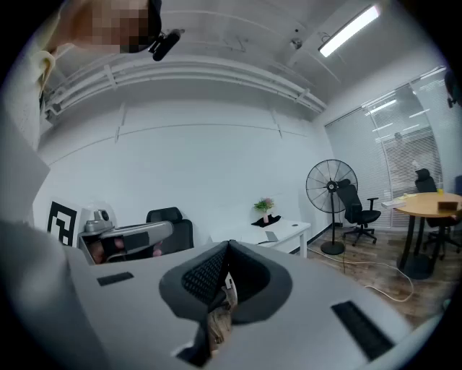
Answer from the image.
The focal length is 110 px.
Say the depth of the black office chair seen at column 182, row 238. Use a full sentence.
The range from the camera to the black office chair seen at column 182, row 238 is 970 mm.

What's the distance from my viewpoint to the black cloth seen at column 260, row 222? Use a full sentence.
Seen from the camera, the black cloth seen at column 260, row 222 lies at a depth of 1246 mm.

